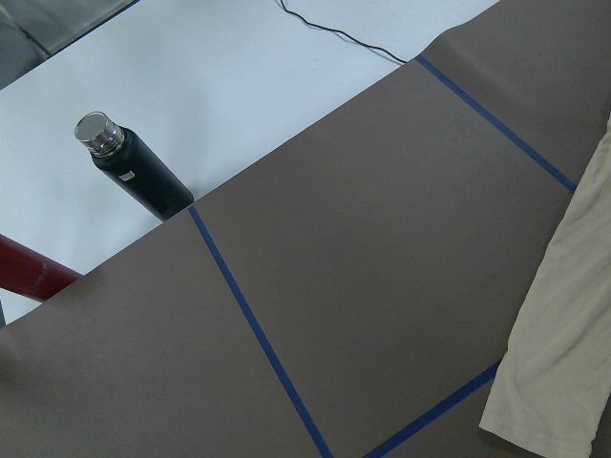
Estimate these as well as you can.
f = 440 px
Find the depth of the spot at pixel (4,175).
919 mm

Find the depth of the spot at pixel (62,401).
557 mm

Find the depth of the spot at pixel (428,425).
452 mm

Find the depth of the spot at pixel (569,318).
459 mm

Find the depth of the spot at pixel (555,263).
486 mm

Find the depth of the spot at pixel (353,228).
564 mm

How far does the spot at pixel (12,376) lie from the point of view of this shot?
588 mm

